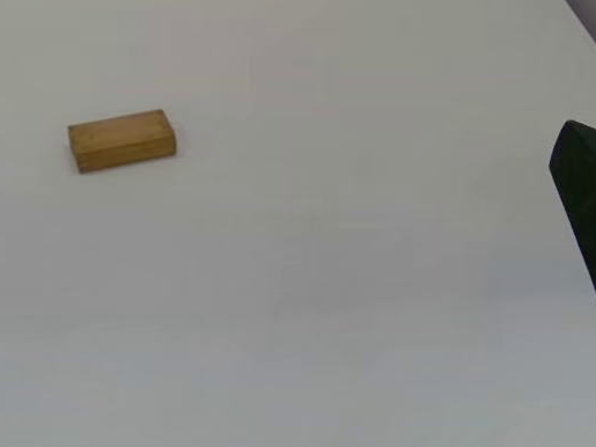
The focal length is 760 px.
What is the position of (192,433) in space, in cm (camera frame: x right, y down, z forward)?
(-4.6, 9.1, 32.2)

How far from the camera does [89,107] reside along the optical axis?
18.74 inches

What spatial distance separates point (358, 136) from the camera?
49.5 cm

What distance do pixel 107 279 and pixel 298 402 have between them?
11.3cm

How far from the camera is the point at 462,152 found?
49.9cm

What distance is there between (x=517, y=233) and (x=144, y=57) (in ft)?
0.891

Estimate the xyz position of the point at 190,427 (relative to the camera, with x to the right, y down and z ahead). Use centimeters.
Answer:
(-4.7, 8.9, 32.4)

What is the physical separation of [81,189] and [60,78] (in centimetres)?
11.7

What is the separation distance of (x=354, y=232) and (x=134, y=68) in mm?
201

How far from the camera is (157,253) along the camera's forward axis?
39.6 cm

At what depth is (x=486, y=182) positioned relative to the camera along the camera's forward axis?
1.583 feet

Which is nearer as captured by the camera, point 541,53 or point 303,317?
point 303,317

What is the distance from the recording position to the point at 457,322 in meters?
0.397

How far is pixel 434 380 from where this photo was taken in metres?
0.369

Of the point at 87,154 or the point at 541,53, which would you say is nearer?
the point at 87,154

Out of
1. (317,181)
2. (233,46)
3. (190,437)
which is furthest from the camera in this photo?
(233,46)

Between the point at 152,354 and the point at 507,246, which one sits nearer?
the point at 152,354

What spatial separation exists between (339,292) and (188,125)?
0.154 m

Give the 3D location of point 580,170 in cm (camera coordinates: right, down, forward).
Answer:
(4.2, -0.8, 12.3)

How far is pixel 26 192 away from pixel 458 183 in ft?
0.847

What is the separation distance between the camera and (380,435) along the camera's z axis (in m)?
0.342

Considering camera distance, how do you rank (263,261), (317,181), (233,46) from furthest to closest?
(233,46), (317,181), (263,261)

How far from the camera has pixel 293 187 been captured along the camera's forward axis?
45.0cm
